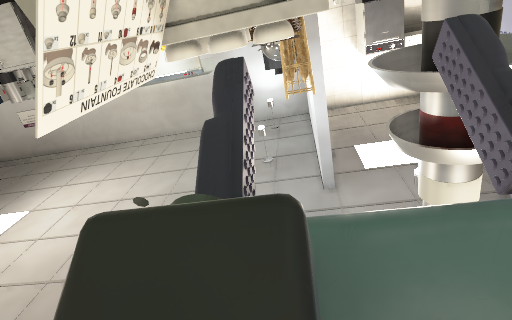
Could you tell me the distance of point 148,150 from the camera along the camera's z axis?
15.693ft

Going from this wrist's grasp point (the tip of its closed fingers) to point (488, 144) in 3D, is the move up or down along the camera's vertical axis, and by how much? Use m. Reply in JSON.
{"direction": "down", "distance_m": 0.029}

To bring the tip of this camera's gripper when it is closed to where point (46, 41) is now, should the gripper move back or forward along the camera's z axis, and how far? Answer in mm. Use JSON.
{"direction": "forward", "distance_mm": 261}

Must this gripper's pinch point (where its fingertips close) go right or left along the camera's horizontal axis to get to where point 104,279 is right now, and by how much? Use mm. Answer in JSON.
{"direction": "left", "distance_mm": 16}

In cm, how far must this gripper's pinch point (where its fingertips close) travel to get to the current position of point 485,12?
17.7

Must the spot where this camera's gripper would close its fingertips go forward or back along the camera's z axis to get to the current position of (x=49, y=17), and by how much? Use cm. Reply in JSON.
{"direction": "forward", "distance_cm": 25.2}

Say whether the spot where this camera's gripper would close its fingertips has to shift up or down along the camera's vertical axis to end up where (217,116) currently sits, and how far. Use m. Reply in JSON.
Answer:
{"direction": "down", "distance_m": 0.019}

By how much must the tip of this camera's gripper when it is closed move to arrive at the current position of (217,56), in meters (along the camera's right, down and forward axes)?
(-0.578, -1.527, 4.513)

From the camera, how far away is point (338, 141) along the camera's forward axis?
12.124 feet

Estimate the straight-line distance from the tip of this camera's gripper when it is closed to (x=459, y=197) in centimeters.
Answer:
22.6

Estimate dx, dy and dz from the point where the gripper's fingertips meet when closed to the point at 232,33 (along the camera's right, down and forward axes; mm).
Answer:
(-73, -369, 860)

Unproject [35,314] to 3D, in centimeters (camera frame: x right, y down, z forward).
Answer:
(-151.9, 106.4, 211.5)

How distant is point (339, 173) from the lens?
9.871 ft

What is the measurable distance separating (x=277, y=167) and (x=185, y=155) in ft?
4.961

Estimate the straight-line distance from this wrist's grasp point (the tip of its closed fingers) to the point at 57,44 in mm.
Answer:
397

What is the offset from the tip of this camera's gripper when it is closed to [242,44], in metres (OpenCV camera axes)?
(-0.042, -0.340, 0.876)

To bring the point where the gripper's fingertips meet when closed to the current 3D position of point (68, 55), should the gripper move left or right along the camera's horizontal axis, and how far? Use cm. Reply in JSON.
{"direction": "left", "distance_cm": 25.7}

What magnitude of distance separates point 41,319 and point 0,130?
5010 mm

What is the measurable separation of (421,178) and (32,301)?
283.7 centimetres

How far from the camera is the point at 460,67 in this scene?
3.54 inches
